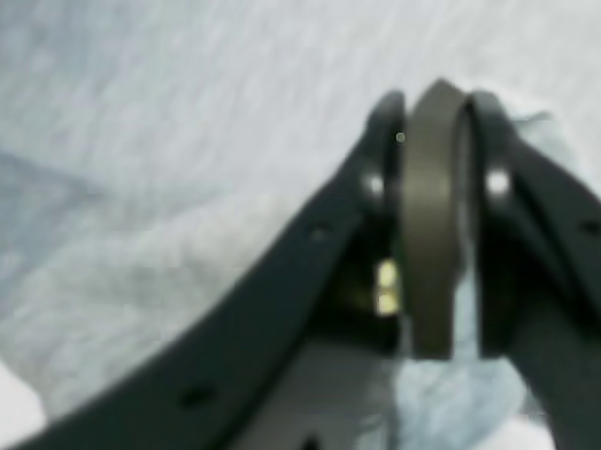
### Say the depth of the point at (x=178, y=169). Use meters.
About 0.213 meters

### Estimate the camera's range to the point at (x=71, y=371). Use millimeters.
About 207 millimeters

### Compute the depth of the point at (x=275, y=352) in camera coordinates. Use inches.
About 2.7 inches

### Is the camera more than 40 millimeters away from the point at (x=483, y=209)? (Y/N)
Y

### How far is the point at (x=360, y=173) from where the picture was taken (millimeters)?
About 95 millimeters

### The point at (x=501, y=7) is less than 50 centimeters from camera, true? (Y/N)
Y

